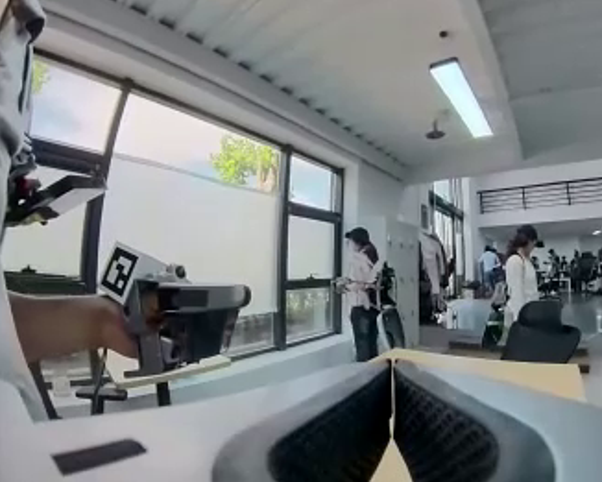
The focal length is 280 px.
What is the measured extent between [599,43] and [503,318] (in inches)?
95.64

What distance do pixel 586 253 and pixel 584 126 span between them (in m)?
2.966

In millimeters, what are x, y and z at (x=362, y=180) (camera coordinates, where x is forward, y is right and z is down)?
(3585, 786, -804)

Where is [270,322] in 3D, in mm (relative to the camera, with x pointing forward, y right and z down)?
(3005, -336, 845)

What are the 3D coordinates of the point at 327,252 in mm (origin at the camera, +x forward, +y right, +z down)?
(3569, 330, 142)

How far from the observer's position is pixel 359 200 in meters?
3.524

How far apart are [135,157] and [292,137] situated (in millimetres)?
1500

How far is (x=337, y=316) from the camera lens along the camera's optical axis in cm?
359.2

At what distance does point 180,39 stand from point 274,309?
8.358ft

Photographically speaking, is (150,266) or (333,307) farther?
(333,307)

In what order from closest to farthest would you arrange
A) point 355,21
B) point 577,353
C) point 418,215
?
point 355,21, point 577,353, point 418,215

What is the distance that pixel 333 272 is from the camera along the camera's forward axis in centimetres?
361.4

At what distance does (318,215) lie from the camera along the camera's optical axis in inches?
135.11

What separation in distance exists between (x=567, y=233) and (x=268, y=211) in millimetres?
5194

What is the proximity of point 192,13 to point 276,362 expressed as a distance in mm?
2869

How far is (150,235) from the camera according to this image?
90.34 inches

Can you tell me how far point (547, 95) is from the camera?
172.4cm

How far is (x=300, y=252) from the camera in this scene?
328.8 cm

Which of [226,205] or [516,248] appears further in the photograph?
[226,205]

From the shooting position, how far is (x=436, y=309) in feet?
13.701

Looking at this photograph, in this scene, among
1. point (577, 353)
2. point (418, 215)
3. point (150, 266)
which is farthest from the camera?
point (418, 215)

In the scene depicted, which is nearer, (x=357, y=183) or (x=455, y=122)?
(x=455, y=122)

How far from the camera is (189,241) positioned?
8.238ft
